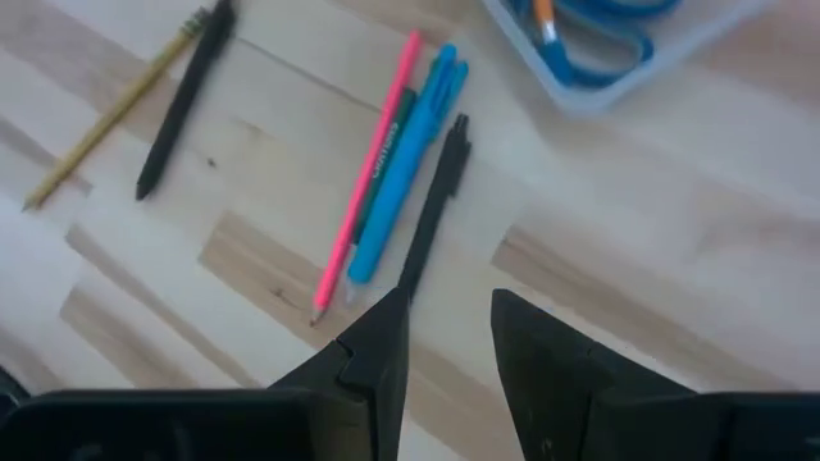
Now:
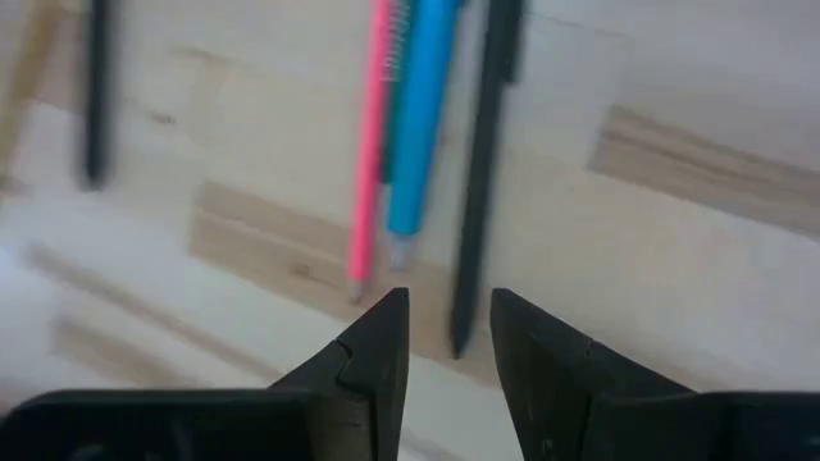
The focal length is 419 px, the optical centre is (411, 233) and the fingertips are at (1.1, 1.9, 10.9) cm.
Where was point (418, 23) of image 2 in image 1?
[399, 146]
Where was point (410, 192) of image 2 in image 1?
[370, 254]
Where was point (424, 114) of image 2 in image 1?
[391, 203]
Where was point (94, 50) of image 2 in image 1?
[178, 106]
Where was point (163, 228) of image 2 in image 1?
[183, 237]
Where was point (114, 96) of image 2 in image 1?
[183, 139]
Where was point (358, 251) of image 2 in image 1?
[324, 286]
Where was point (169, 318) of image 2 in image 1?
[161, 304]
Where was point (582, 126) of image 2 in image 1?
[492, 233]
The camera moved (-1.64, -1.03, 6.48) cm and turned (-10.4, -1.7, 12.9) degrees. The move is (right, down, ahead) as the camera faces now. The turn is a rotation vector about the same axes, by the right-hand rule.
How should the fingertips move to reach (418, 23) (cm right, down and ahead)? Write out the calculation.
In image 1: (399, 146)
Lens distortion: small
Corrected for the turn = (399, 146) rotated by (10.4, 1.7, -12.9) degrees = (382, 67)
Shift in y = 67 − 23 = 44 px
Pixels from centre = 67 − 233 = -166 px
Depth = (focal length × move down − pixels from centre × move ahead) ÷ shift = (419 × (-1.03) − (-166) × 6.48) ÷ 44 = (-431.57 − (-1075.68)) ÷ 44 = 644.11 ÷ 44 = 14.6 cm
Right of the camera = (x − centre x) × depth ÷ focal length = (418 − 411) × 14.6 ÷ 419 = 0.2 cm
Down from the camera = (y − centre y) × depth ÷ focal length = (23 − 233) × 14.6 ÷ 419 = -7.3 cm
From the fingertips = (right, down, depth) − fingertips = (0.2, -7.3, 14.6) − (1.1, 1.9, 10.9) = (-0.9, -9.2, 3.7) cm
Would closing now pinch that exact spot? no
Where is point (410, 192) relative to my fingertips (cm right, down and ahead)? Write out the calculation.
In image 1: (370, 254)
Lens distortion: small
Corrected for the turn = (370, 254) rotated by (10.4, 1.7, -12.9) degrees = (379, 186)
Shift in x = 379 − 410 = -31 px
Pixels from centre = 379 − 411 = -32 px
Depth = (focal length × move right − pixels from centre × move ahead) ÷ shift = (419 × (-1.64) − (-32) × 6.48) ÷ (-31) = (-687.16 − (-207.36)) ÷ (-31) = -479.8 ÷ (-31) = 15.5 cm
Right of the camera = (x − centre x) × depth ÷ focal length = (410 − 411) × 15.5 ÷ 419 = 0.0 cm
Down from the camera = (y − centre y) × depth ÷ focal length = (192 − 233) × 15.5 ÷ 419 = -1.5 cm
From the fingertips = (right, down, depth) − fingertips = (0.0, -1.5, 15.5) − (1.1, 1.9, 10.9) = (-1.1, -3.4, 4.6) cm
Would closing now pinch that exact spot? no
